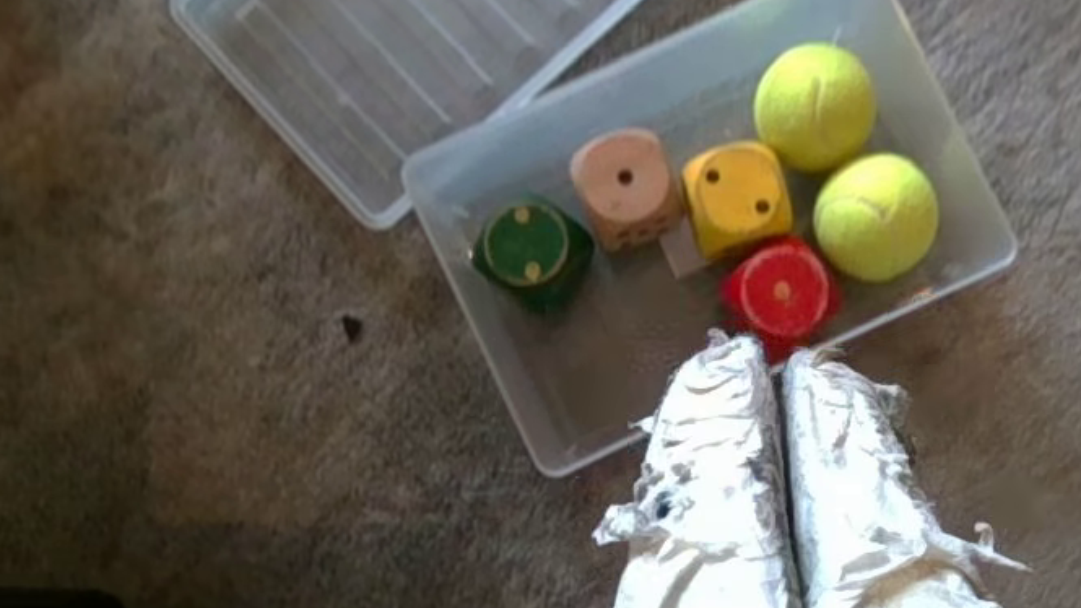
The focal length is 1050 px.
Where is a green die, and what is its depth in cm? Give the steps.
Location: (527, 246)
Endpoints: (491, 220), (580, 285)
Span in pixels = sqrt((580 - 491)^2 + (285 - 220)^2) = 110 px
Actual span: about 5.8 cm
Distance = focal length * actual span / span in pixels = 1050 * 5.8 / 110 = 55.4 cm
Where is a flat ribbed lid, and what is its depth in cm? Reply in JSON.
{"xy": [436, 7], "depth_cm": 60.5}
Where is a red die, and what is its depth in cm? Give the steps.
Location: (779, 291)
Endpoints: (753, 254), (810, 337)
Span in pixels = sqrt((810 - 753)^2 + (337 - 254)^2) = 101 px
Actual span: about 5.3 cm
Distance = focal length * actual span / span in pixels = 1050 * 5.3 / 101 = 55.1 cm
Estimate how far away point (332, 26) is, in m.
0.605
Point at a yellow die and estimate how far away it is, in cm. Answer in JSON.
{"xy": [737, 197], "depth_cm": 54.7}
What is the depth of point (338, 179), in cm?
59.1
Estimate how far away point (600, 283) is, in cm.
59.5
